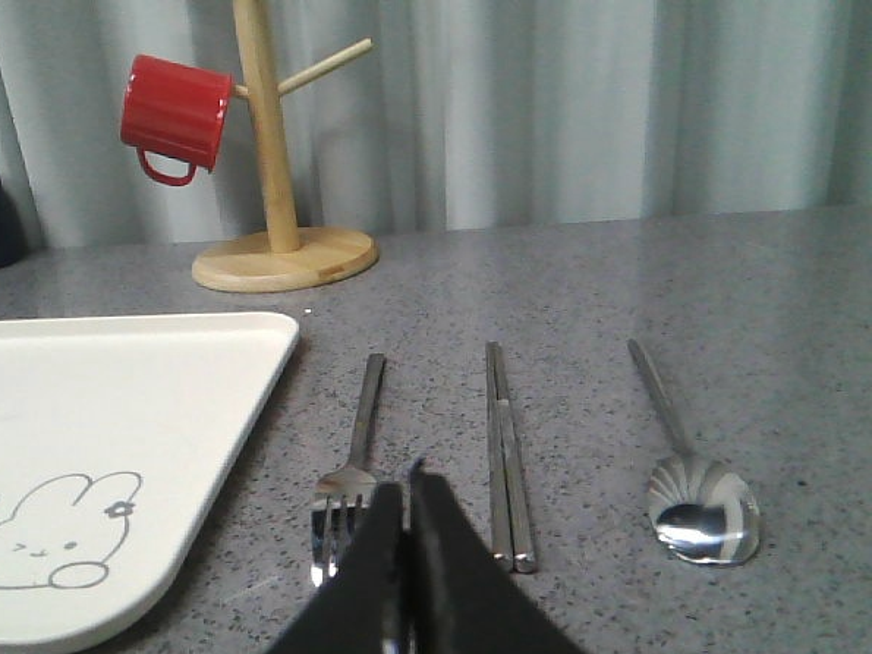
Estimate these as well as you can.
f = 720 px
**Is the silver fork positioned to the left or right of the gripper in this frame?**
Left

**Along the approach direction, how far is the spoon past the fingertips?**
About 11.7cm

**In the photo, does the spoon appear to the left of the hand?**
No

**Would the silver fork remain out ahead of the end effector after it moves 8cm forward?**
Yes

